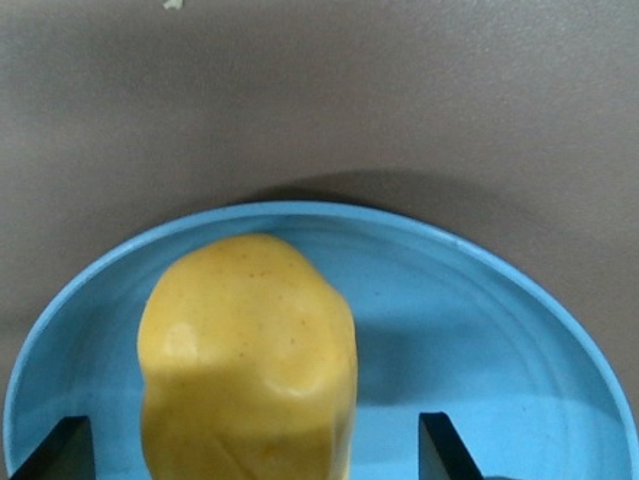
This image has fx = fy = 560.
To keep a napkin apart from the plate at (461, 337), which side of the photo, right or left, should it be placed on?
Options: left | right
left
If this picture were projected onto a translucent screen, which side would the plate at (461, 337) be on for someone watching from behind it: right or left?
Options: right | left
left
